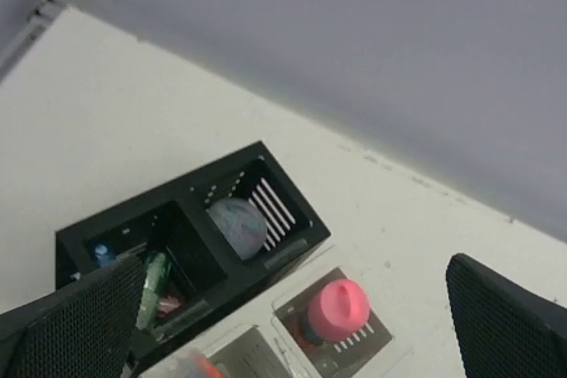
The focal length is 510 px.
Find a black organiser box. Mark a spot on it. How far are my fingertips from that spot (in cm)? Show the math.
Where the fingertips would meet: at (288, 288), depth ≈ 14.8 cm
Black organiser box: at (211, 282), depth ≈ 40.8 cm
Forward = object depth - fingertip depth = 40.8 - 14.8 = 26.0 cm
Right of the fingertips ≈ -7.6 cm
Down from the fingertips ≈ 3.8 cm
Straight-line distance = √(forward² + right² + down²) = √(26.0² + (-7.6)² + 3.8²) = 27.4 cm
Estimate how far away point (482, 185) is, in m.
0.75
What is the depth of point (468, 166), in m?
0.73
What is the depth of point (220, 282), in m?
0.38
